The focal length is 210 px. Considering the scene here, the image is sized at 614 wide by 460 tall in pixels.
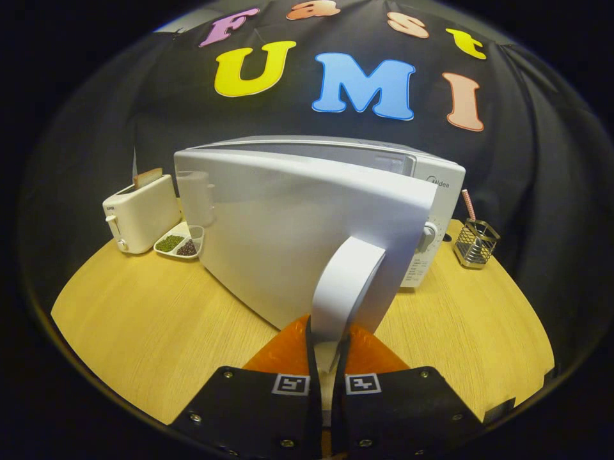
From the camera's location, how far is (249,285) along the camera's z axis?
233mm

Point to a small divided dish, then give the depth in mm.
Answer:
[180,243], 439 mm

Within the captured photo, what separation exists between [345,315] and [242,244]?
0.132 metres

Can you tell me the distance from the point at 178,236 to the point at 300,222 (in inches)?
18.49

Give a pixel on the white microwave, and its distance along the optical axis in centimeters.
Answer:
[417, 172], 21.1 centimeters

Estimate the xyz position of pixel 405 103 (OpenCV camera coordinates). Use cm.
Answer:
(31.1, -49.7, 52.0)

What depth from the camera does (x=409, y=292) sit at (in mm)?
322

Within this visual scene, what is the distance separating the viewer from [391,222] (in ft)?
0.320

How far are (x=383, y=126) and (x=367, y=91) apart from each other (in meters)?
0.155

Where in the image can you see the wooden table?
[136,332]

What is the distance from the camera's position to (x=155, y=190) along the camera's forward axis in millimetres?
430

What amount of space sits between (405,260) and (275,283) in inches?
4.79

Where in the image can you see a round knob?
(428, 235)

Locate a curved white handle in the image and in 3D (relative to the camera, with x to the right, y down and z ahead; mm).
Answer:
(344, 287), at (18, 32, 96)

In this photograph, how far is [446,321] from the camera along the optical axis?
0.839 feet

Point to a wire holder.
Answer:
[475,241]

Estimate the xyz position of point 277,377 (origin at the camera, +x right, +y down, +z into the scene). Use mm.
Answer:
(-15, 70, 66)

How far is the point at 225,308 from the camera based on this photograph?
0.290m

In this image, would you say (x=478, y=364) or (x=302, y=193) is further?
(x=478, y=364)

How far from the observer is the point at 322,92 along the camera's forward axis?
1.824 ft

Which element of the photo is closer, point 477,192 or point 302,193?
point 302,193

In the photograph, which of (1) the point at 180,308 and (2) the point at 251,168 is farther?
(1) the point at 180,308

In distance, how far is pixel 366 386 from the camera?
57 millimetres
